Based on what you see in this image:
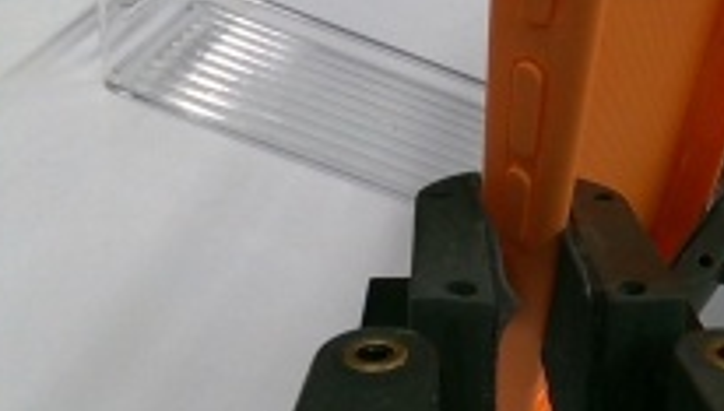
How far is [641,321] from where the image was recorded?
0.072m

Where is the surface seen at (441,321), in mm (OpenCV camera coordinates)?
(8, 12, 75)

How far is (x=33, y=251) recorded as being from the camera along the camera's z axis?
298mm

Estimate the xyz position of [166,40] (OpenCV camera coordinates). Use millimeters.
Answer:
(-96, -82, 403)

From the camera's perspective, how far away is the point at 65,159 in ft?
1.094

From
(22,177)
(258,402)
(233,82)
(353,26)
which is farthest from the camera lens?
(353,26)

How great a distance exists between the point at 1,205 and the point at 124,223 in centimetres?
4.4

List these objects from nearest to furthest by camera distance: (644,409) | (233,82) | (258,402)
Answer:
(644,409) < (258,402) < (233,82)

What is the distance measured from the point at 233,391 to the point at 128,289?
0.058 m

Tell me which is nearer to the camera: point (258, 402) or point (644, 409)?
point (644, 409)

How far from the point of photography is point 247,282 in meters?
0.303

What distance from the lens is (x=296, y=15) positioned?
31.3 centimetres

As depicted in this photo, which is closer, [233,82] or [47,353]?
[47,353]

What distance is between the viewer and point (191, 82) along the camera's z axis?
15.06 inches

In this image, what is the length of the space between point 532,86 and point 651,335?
28 millimetres

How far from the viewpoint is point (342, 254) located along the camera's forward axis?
32.1 cm

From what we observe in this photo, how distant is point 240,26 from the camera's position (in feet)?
1.395

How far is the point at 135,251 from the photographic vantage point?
305 millimetres

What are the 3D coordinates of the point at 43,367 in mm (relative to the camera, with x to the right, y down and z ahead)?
(-103, 53, 264)

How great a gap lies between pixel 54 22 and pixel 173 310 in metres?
0.188

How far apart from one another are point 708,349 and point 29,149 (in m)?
0.317

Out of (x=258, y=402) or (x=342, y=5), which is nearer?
(x=258, y=402)

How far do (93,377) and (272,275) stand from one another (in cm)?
7.5
